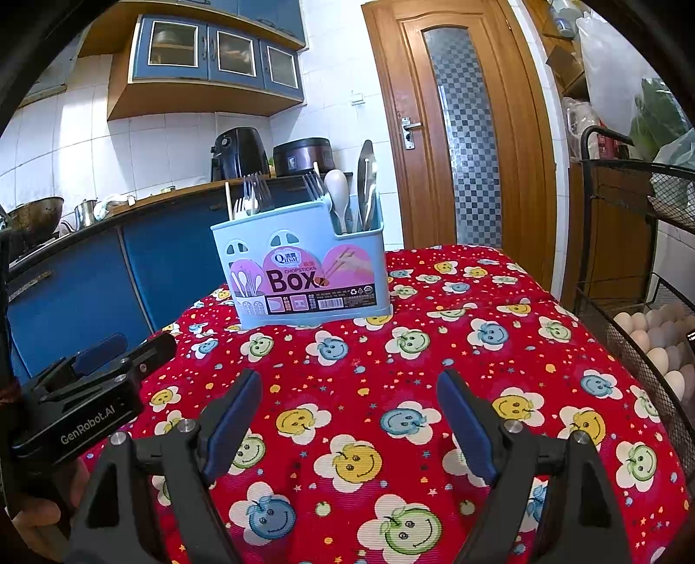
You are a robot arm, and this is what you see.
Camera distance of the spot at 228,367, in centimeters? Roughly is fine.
24 cm
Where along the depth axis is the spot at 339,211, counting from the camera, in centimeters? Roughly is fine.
29 cm
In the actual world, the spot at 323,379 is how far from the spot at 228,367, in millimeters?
103 mm
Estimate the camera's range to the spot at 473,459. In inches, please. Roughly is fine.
3 in
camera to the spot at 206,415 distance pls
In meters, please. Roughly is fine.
0.08 m
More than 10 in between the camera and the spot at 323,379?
No
